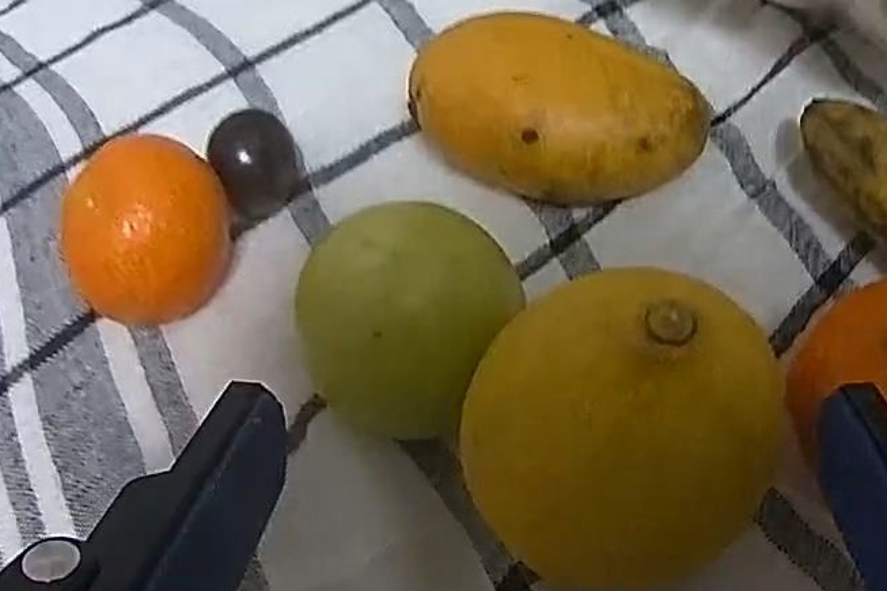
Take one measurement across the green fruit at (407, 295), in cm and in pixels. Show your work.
Actual size ~ 4.8 cm
Opposite edges: (341, 417), (454, 209)
Apparent size = sqrt((454 - 341)**2 + (417 - 209)**2) = 237 px
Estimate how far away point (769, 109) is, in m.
0.232
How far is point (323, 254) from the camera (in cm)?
16.1
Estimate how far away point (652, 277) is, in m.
0.132
